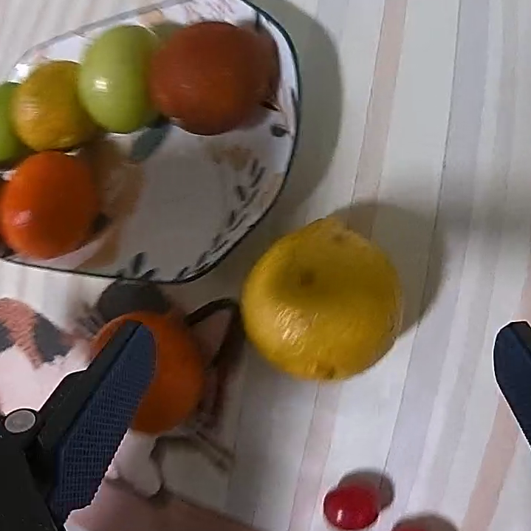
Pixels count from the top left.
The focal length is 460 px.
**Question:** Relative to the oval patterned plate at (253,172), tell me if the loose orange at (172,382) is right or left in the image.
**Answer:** left

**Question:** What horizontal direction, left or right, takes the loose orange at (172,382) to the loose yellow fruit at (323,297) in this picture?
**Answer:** right

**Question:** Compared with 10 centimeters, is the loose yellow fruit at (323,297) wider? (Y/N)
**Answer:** N

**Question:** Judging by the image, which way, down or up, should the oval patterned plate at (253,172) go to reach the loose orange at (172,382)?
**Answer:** down

